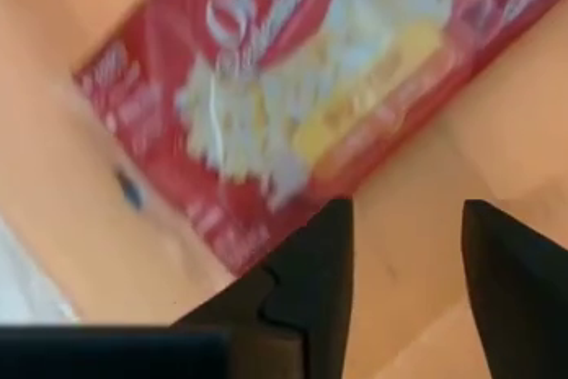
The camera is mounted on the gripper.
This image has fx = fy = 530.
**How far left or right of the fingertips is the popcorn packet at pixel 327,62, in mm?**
Roughly 22 mm to the left.

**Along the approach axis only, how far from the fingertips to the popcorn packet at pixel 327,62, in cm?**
The popcorn packet at pixel 327,62 is 9.1 cm ahead.

